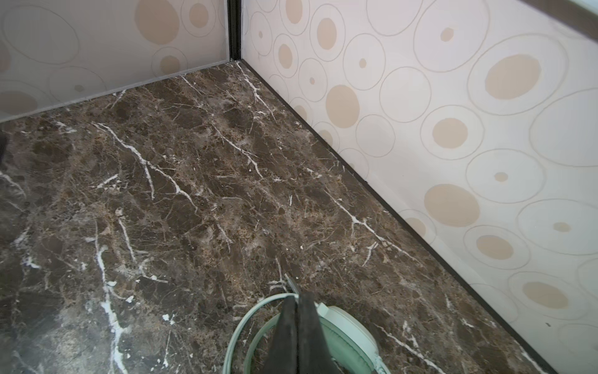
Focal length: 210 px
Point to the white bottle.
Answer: No white bottle in view.
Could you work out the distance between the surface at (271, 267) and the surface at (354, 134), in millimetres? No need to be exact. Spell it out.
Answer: Three hundred seventy-four millimetres.
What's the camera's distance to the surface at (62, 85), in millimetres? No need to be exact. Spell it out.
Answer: Four hundred ninety-one millimetres.
